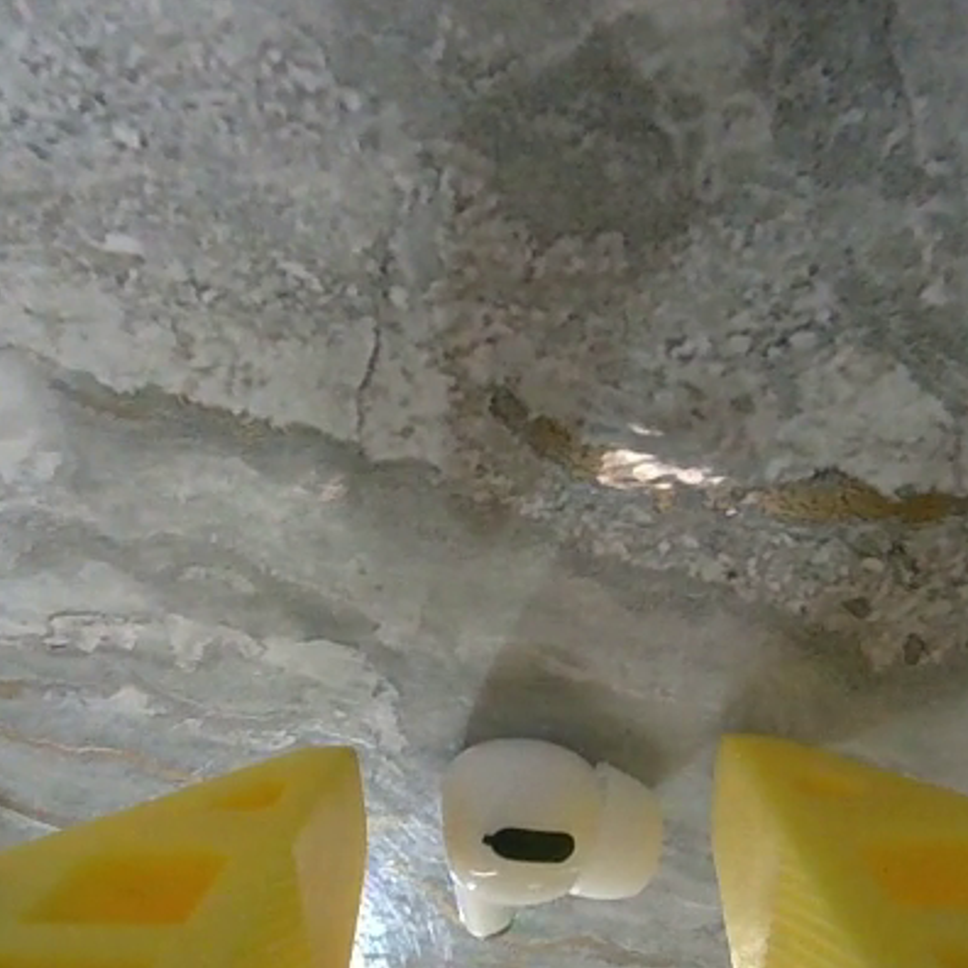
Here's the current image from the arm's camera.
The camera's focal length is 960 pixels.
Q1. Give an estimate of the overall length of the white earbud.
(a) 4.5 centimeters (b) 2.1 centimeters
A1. b

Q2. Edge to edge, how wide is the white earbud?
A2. 1.5 centimeters

